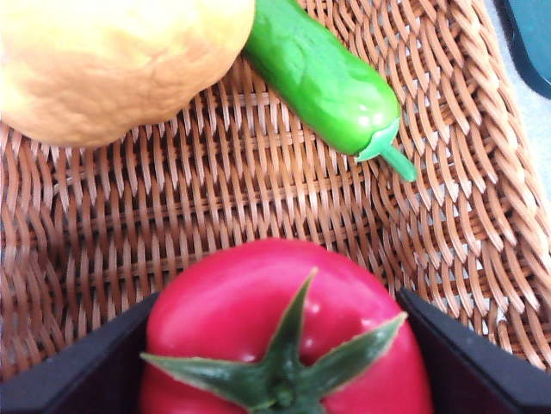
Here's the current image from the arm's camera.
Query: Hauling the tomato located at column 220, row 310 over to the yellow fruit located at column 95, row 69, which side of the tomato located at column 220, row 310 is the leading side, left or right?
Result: left
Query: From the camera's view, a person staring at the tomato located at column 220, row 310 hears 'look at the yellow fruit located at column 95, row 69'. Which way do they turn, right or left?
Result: left
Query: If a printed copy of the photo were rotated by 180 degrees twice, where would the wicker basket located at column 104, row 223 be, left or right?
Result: left
